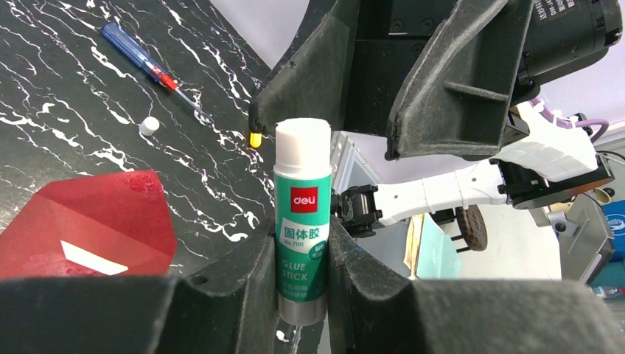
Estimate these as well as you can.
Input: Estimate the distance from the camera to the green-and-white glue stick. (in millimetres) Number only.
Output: 100
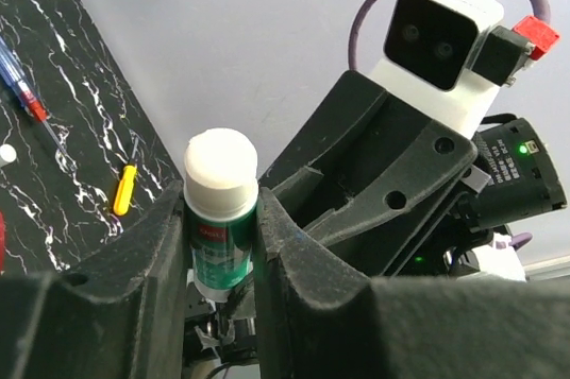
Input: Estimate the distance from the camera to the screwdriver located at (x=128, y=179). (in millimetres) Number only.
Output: 672
